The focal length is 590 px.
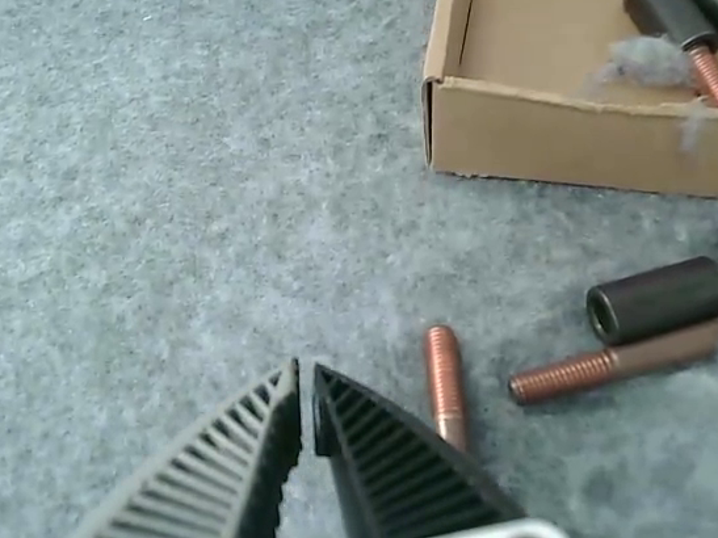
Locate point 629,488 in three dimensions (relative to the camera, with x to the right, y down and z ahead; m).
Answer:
(0.068, 0.056, 0.149)

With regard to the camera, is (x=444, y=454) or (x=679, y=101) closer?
(x=444, y=454)

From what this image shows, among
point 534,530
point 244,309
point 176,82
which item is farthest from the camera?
point 176,82

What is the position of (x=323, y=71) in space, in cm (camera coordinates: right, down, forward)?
(-1.4, -7.9, 23.9)

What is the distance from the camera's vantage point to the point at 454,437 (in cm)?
15.5

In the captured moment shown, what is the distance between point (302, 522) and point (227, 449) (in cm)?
7.1

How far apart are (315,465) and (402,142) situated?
0.379 ft

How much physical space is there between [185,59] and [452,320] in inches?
6.57

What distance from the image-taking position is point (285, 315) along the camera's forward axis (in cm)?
18.9

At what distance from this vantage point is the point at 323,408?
118mm

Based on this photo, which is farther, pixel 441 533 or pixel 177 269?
pixel 177 269

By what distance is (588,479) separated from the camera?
151 mm

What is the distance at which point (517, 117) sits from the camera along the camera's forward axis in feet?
0.551

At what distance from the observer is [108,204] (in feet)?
0.739

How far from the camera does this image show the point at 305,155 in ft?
0.720

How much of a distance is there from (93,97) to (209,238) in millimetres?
98

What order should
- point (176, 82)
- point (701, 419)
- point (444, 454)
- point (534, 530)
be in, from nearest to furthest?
point (534, 530) → point (444, 454) → point (701, 419) → point (176, 82)

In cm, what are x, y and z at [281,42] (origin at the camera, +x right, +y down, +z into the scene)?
(-3.3, -9.5, 25.1)

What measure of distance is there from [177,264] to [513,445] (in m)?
0.125

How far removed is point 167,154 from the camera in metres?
0.232

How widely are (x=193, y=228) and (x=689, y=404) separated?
165 mm

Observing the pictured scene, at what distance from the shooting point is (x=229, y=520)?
84 millimetres
